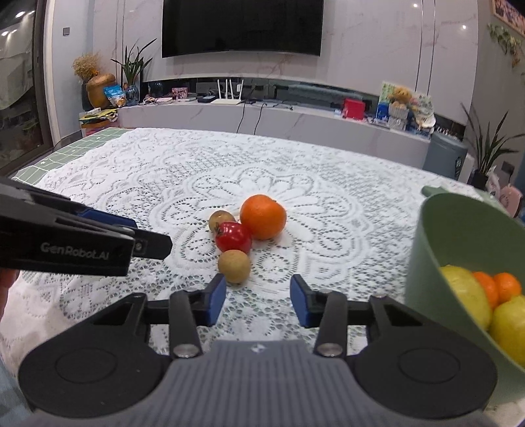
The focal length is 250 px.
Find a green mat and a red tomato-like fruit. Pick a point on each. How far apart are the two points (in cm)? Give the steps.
Green mat: pixel (89, 145), depth ~ 52.6 cm
Red tomato-like fruit: pixel (234, 237), depth ~ 20.5 cm
Gap in the image plane ~ 48.9 cm
Depth gap = 52.6 - 20.5 = 32.1 cm
Distance = sqrt(gap in the image plane**2 + depth gap**2) = sqrt(48.9**2 + 32.1**2) = 58.5 cm
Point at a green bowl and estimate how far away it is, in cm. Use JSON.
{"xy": [427, 250], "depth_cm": 11.3}
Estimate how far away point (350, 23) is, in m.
1.176
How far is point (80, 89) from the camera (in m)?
1.881
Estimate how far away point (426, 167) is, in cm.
124.3
